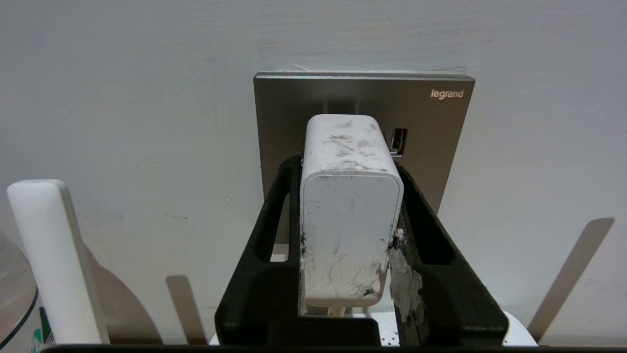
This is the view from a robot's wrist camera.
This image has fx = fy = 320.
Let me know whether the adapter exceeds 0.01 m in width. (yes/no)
yes
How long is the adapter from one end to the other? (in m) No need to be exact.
0.07 m
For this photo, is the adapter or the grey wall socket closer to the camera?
the adapter
